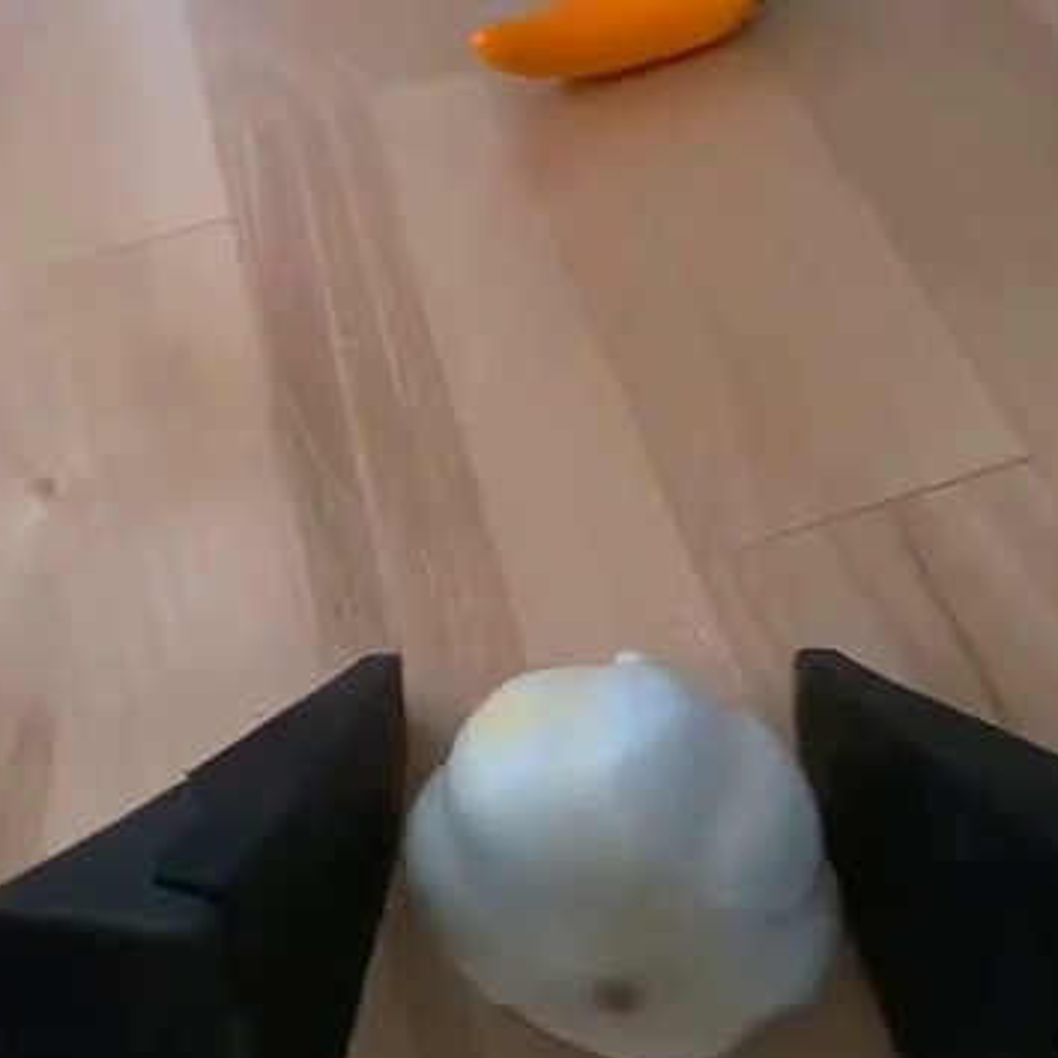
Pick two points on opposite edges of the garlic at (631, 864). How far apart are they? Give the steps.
Actual span ≈ 4.1 cm
Endpoints: (449, 757), (822, 978)
Span in the image = √((822 − 449)² + (978 − 757)²) = 434 px
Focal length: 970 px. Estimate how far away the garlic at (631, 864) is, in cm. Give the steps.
Depth = focal length × actual span / span in the image = 970 × 4.1 / 434 = 9.2 cm
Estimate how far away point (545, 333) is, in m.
0.138
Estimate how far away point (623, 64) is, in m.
0.159
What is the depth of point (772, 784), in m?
0.089
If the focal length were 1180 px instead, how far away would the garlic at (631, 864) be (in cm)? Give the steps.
Depth = focal length × actual span / span in the image = 1180 × 4.1 / 434 = 11.1 cm
